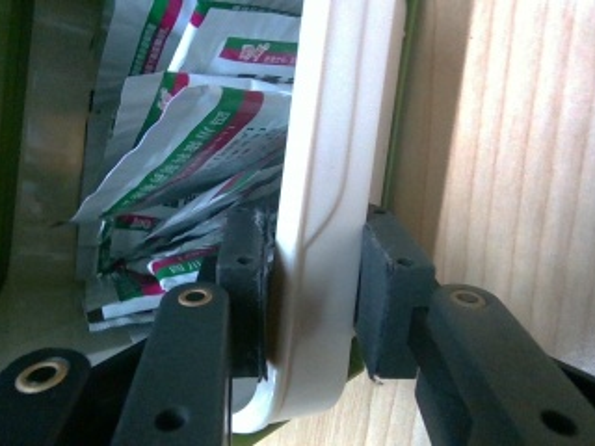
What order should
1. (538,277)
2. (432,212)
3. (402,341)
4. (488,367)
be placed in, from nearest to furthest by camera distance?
(488,367) → (402,341) → (538,277) → (432,212)

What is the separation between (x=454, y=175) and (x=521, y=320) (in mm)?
44

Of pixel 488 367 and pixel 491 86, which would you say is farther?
pixel 491 86

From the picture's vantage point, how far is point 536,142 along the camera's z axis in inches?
4.08

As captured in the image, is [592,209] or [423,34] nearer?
[592,209]

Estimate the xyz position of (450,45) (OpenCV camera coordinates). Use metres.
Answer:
(0.047, -0.054, 0.127)

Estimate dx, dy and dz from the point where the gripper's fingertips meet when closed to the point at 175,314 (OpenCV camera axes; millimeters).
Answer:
(-22, 8, -48)

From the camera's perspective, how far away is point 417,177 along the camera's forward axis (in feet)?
0.44

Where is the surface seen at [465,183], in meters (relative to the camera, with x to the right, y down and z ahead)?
(0.048, -0.011, 0.119)

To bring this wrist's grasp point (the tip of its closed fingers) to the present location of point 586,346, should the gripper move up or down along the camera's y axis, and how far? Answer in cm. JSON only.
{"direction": "down", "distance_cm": 1.9}

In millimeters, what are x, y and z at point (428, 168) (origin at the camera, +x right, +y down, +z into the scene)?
(41, -17, 131)

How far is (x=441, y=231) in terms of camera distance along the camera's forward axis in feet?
0.41

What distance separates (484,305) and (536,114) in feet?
0.19

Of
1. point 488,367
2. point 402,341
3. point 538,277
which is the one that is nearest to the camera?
point 488,367

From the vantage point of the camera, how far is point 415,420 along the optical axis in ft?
0.40

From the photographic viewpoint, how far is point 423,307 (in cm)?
7.6

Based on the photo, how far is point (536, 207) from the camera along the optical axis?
4.02 inches

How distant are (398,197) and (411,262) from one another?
6.7 centimetres

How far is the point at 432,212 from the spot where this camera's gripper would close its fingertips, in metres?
0.04

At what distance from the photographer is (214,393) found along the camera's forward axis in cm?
5.2

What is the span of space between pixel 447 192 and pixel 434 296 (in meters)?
0.06

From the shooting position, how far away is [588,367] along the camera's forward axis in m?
0.09

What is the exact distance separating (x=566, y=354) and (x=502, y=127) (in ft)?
0.19

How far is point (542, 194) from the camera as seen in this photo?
10.1 centimetres

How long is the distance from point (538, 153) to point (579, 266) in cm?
2.9

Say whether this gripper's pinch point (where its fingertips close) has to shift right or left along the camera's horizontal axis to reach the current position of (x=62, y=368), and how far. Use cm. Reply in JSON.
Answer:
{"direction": "left", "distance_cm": 3.5}
